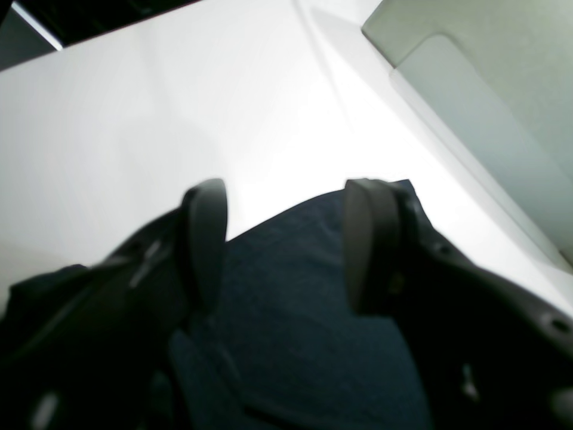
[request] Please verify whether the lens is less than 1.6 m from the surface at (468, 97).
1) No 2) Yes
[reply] 2
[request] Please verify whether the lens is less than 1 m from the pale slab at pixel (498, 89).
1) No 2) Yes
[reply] 2
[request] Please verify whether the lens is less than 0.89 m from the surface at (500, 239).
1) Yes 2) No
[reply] 1
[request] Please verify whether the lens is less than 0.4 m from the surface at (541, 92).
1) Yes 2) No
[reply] 2
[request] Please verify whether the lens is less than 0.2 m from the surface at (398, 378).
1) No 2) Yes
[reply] 1
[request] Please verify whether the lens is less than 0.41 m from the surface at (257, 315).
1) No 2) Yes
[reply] 2
